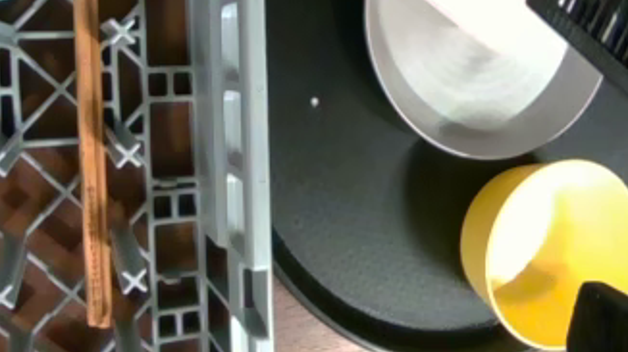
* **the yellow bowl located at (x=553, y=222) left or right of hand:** Right
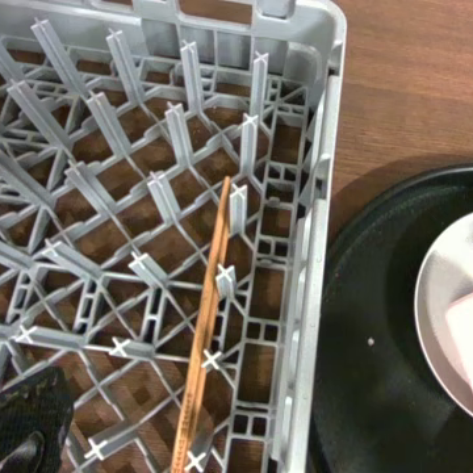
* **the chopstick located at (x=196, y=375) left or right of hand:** Left
